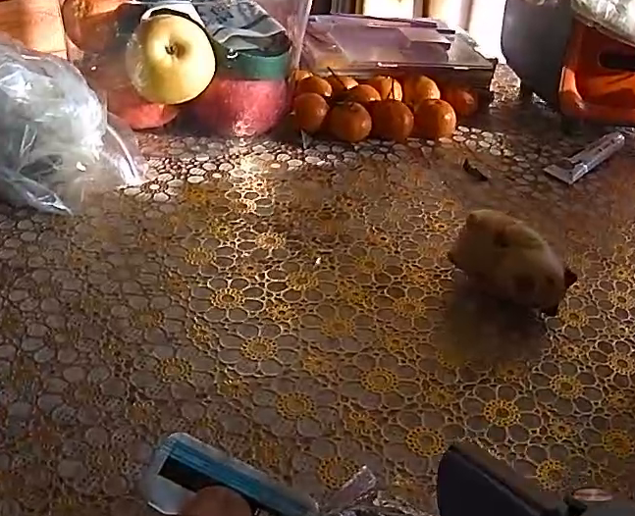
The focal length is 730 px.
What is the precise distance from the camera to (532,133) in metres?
0.673

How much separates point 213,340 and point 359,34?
0.395 m

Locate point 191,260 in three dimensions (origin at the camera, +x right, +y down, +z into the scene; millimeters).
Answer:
(-79, 1, 457)

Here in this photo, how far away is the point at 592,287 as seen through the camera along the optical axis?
0.475 meters

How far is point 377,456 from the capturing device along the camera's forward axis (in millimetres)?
342

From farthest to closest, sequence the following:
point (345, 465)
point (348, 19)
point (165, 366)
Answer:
1. point (348, 19)
2. point (165, 366)
3. point (345, 465)

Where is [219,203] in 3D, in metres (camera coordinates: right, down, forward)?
(-0.069, -0.039, 0.515)

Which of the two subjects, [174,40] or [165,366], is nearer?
[165,366]

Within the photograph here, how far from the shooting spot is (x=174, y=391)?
0.362m

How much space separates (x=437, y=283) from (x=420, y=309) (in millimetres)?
30

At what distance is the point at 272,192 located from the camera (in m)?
0.532

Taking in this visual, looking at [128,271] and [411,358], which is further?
[128,271]

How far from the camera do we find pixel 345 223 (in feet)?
1.673

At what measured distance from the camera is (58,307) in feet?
1.324

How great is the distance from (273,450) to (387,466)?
55mm

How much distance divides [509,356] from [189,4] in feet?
1.160

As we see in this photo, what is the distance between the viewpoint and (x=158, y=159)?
55.7cm
